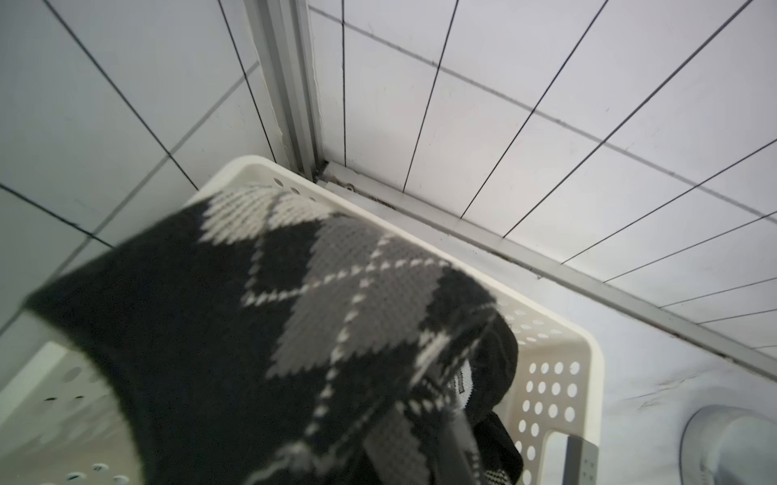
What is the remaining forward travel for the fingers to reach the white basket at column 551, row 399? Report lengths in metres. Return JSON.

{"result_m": 0.069}

